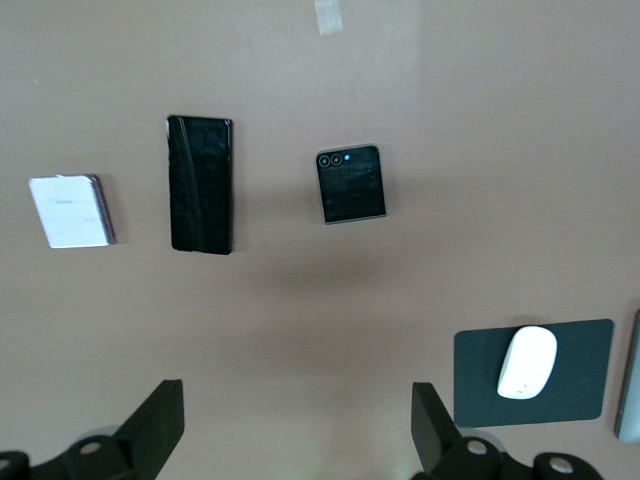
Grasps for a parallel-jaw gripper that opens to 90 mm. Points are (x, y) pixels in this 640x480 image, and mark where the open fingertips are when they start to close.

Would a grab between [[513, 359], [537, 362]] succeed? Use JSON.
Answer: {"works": false, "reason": "too_narrow"}

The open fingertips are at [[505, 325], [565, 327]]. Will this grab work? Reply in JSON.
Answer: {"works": false, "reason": "slips"}

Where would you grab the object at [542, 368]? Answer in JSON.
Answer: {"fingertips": [[495, 357], [554, 364]]}

